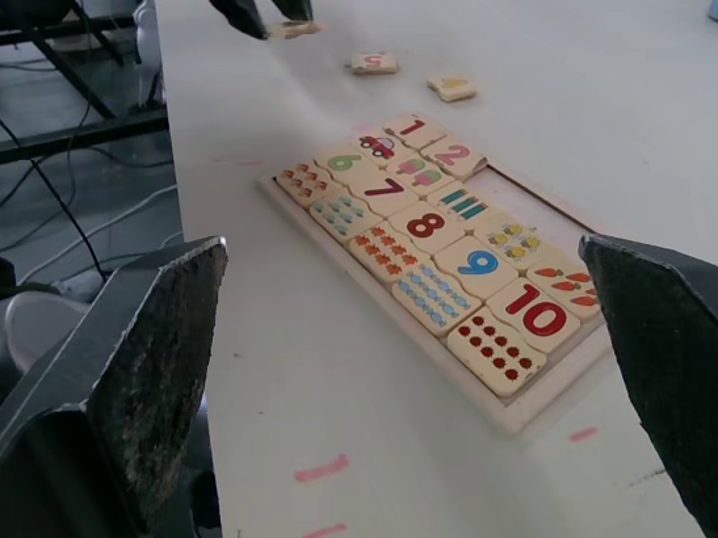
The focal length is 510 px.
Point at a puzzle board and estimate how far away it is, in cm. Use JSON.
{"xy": [461, 249], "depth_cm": 26.1}
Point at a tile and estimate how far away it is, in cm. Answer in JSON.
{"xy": [490, 347], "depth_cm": 21.8}
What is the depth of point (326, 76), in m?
0.411
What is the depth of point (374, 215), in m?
0.283
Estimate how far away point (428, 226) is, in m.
0.274
